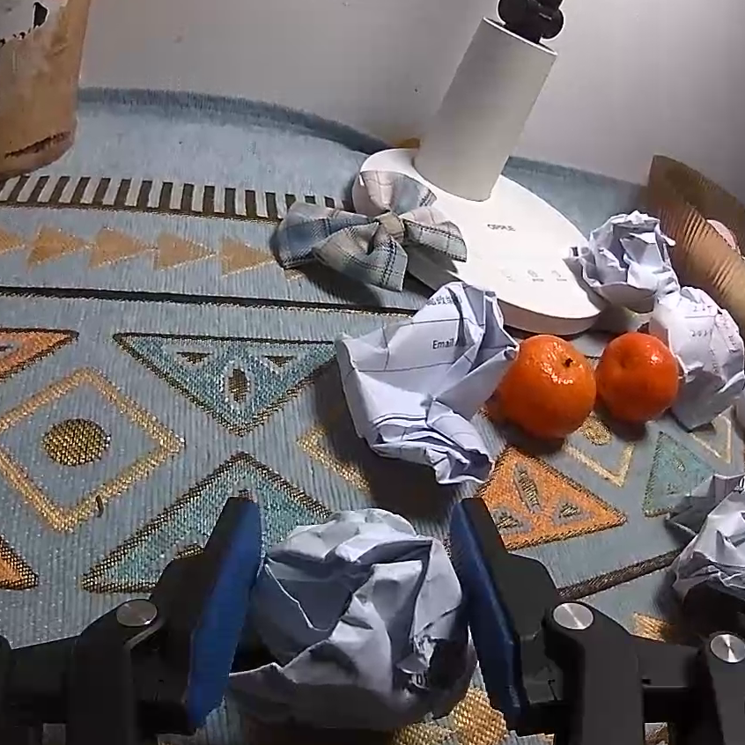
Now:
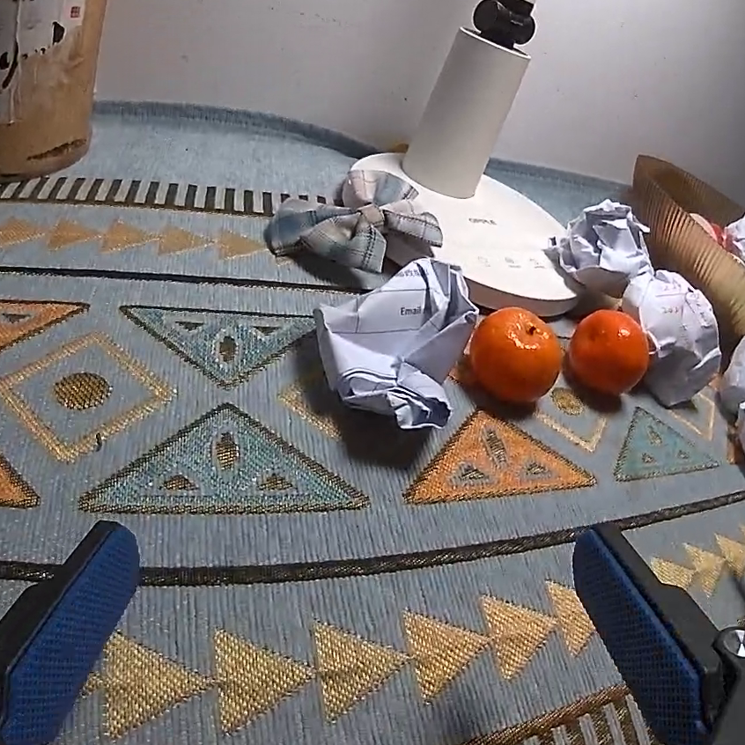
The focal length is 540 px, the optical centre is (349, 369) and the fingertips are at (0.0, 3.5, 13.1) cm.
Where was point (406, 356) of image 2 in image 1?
[438, 394]
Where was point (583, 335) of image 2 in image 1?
[613, 361]
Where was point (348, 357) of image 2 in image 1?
[377, 401]
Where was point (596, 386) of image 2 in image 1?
[626, 416]
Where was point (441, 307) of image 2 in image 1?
[476, 340]
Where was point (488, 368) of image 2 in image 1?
[521, 403]
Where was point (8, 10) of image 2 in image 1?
out of view
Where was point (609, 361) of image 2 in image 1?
[640, 390]
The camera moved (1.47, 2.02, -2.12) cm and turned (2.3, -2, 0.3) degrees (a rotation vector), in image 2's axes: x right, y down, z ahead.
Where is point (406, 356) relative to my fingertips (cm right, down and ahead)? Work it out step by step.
In image 1: (438, 394)
Lens distortion: small
Corrected for the turn = (438, 394) rotated by (-2.3, 2, -0.3) degrees = (458, 415)
Shift in y = 415 - 356 = 59 px
Pixels from centre = 415 - 369 = 46 px
Depth = (focal length * move down - pixels from centre * move ahead) / shift = (540 * 2.02 - 46 * (-2.12)) / 59 = (1090.8 - (-97.52)) / 59 = 1188.32 / 59 = 20.1 cm
Right of the camera = (x - centre x) * depth / focal length = (406 - 349) * 20.1 / 540 = 2.1 cm
Down from the camera = (y - centre y) * depth / focal length = (356 - 369) * 20.1 / 540 = -0.5 cm
From the fingertips = (right, down, depth) - fingertips = (2.1, -0.5, 20.1) - (0.0, 3.5, 13.1) = (2.1, -4.0, 7.0) cm
Between the fingers? no
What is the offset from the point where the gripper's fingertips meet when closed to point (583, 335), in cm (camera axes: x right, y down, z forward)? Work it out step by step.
In image 1: (613, 361)
Lens distortion: too large to triangulate
Depth by eye: about 23.7 cm
Right of the camera: about 11.0 cm
Down from the camera: about -1.6 cm
From the fingertips = (right, down, depth) - fingertips = (11.0, -1.6, 23.7) - (0.0, 3.5, 13.1) = (11.0, -5.1, 10.6) cm
Between the fingers? no
